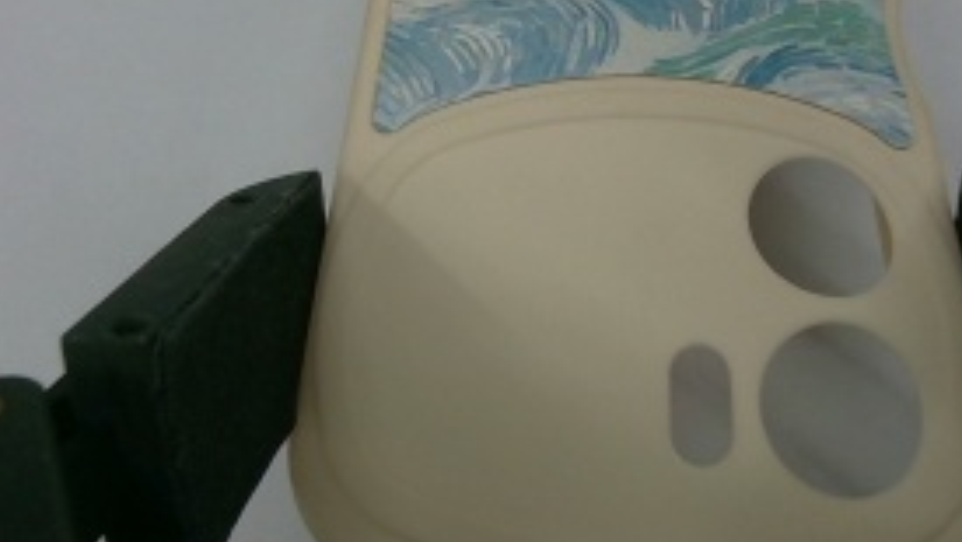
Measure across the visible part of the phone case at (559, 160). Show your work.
Physical span ≈ 6.8 cm
Endpoints: (341, 160), (939, 160)
Span in the image = 939 − 341 = 598 px
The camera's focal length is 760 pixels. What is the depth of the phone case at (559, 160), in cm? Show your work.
Distance = focal length × physical span / span in the image = 760 × 6.8 / 598 = 8.6 cm
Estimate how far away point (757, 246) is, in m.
0.083
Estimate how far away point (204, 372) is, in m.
0.063
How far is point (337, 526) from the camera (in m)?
0.075
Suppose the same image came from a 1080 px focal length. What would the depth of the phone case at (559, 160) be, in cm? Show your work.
Distance = focal length × physical span / span in the image = 1080 × 6.8 / 598 = 12.3 cm
